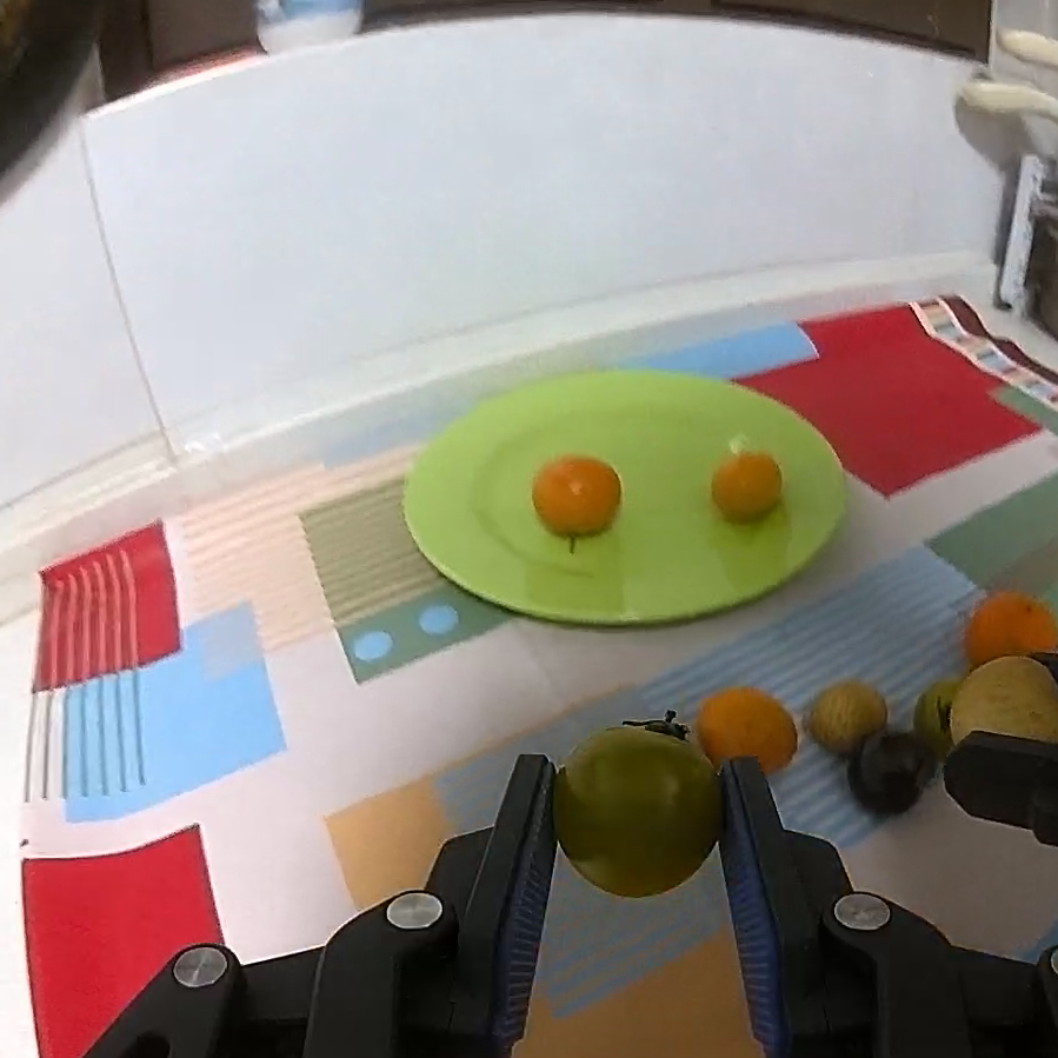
Which direction on screen, down or up, brings the orange fruit at pixel column 576, row 492 to the green fruit at pixel column 634, row 800?
down
Which direction on screen, down or up, brings the green plate at pixel column 667, row 561 to the green fruit at pixel column 634, row 800?
down
Does moving the green fruit at pixel column 634, row 800 to where the orange fruit at pixel column 576, row 492 is mean moving it farther from the camera or closer to the camera?
farther
